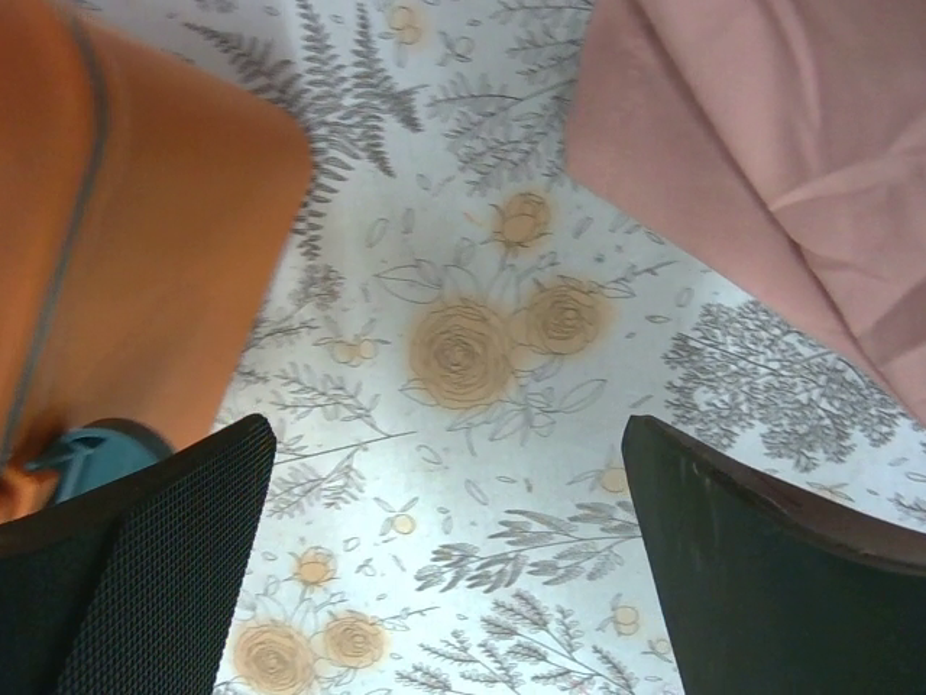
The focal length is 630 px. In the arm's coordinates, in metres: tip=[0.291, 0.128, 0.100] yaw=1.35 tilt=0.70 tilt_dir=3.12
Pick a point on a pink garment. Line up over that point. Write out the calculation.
Pink garment: pixel (822, 133)
Spot straight below the gripper: (491, 355)
Error right in the picture ≈ 0.093 m
Error up in the picture ≈ 0.072 m
Picture right, in the arm's axes = (cos(yaw), sin(yaw)) = (cos(1.35), sin(1.35)) = (0.219, 0.976)
Picture up, in the arm's axes = (-sin(yaw), cos(yaw)) = (-0.976, 0.219)
Move = error right × picture right + error up × picture up = 0.093 × (0.219, 0.976) + 0.072 × (-0.976, 0.219) = (-0.050, 0.107) m
New position = tip + move = (0.291, 0.128) + (-0.050, 0.107) = (0.241, 0.235) m
Length of the move = √((-0.050)² + 0.107²) = 0.118 m
Lined up before the move (within 0.02 m)? 0.118 ≥ 0.02, so no
